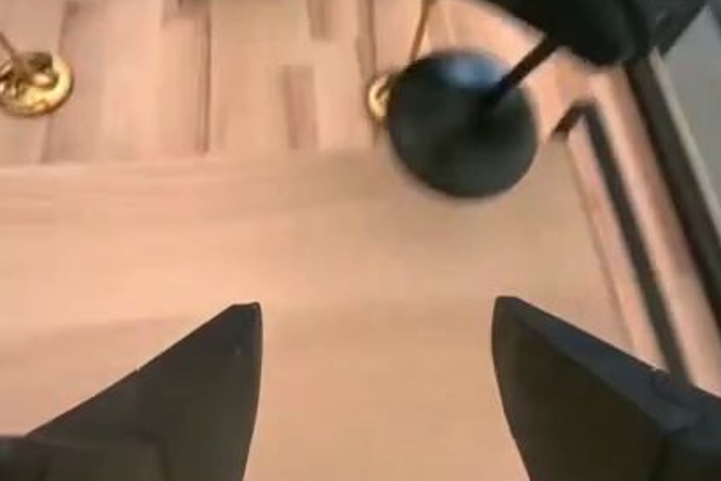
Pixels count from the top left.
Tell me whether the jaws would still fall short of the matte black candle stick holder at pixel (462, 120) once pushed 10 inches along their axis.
no

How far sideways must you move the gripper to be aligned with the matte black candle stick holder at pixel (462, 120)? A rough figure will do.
2 inches right

